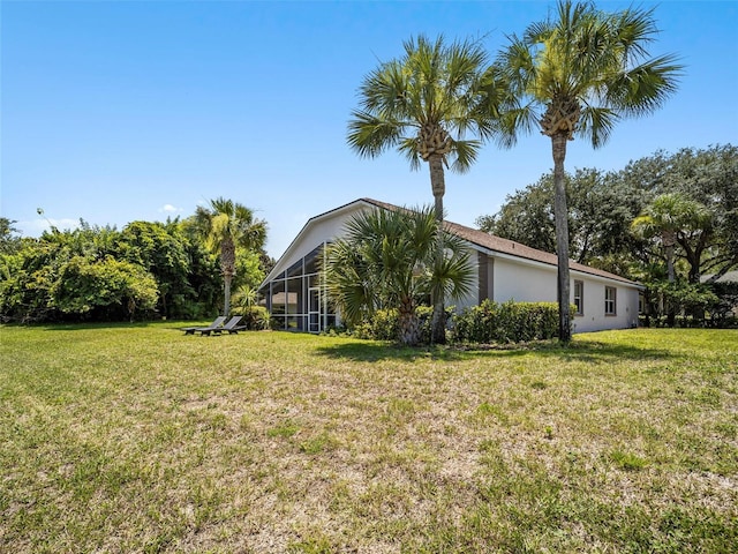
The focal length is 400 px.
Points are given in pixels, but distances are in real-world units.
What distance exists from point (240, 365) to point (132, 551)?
6019mm

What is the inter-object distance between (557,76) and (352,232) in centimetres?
742

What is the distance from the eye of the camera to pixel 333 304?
37.7ft

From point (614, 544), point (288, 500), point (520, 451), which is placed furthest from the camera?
point (520, 451)

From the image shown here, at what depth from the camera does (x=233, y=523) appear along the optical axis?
299 centimetres

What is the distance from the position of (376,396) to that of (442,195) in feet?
25.4

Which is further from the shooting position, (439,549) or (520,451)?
(520,451)

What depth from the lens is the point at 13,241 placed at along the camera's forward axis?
41.6 metres

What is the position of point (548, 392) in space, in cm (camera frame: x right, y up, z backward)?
(268, -173, -592)

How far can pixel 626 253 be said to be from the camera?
28.5 m

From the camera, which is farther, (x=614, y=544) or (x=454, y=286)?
(x=454, y=286)

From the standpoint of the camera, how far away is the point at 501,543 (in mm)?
2654

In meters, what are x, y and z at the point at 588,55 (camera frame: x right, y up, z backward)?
(5.82, 5.85, -10.47)

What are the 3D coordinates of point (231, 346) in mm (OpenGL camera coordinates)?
(-4225, -2139, -12125)

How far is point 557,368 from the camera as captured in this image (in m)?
7.67

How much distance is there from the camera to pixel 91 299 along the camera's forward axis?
21734mm

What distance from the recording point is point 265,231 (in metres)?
23.6

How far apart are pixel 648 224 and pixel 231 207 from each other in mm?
23145

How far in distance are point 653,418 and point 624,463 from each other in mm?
1535

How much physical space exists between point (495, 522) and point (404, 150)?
12.1m

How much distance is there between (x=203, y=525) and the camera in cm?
297

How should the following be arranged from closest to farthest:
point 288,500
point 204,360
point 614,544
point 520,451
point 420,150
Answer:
point 614,544, point 288,500, point 520,451, point 204,360, point 420,150

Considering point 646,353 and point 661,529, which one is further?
point 646,353
